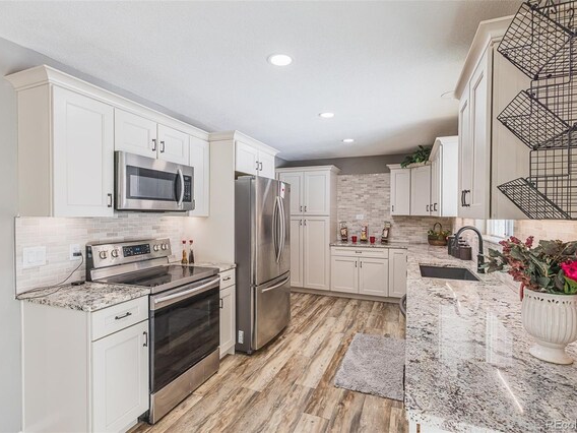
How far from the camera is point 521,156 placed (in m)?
1.26

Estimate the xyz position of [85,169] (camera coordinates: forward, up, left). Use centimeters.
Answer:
(197, 30, 129)

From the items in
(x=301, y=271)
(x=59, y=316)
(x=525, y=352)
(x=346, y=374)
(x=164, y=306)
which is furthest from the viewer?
(x=301, y=271)

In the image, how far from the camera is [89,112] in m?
1.99

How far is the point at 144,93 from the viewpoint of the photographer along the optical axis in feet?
8.47

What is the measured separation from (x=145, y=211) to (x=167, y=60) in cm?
109

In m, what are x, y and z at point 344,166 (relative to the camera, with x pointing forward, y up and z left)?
(5.58, 0.90, -1.01)

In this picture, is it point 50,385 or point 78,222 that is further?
point 78,222

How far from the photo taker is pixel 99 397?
174cm

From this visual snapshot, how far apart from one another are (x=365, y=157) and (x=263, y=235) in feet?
9.91

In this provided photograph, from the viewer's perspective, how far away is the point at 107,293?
1910mm

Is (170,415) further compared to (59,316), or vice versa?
(170,415)

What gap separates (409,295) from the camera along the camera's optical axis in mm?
1945

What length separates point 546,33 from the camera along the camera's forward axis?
1145 millimetres

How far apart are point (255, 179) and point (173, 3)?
1712 mm

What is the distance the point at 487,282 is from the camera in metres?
2.34

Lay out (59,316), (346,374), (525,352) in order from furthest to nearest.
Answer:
(346,374)
(59,316)
(525,352)

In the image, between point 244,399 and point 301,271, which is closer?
point 244,399

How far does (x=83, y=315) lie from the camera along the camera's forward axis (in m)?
1.71

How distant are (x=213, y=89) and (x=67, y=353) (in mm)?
2040

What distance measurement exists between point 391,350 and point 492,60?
271 centimetres

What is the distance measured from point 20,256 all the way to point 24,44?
1271mm

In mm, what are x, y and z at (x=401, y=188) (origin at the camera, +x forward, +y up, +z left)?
(4954, 442, -1793)
